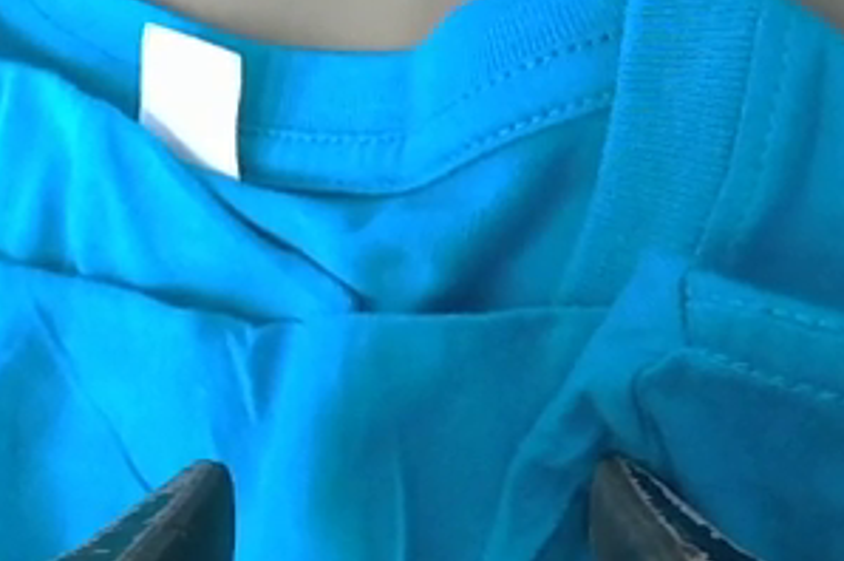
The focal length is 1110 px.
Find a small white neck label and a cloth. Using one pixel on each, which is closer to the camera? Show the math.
Small white neck label: pixel (191, 83), depth ≈ 18.1 cm
Cloth: pixel (630, 216), depth ≈ 14.5 cm
Comparison: 14.5 < 18.1
Answer: cloth
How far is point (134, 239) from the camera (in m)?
0.184
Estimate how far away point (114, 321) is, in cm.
18.5
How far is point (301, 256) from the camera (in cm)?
17.3
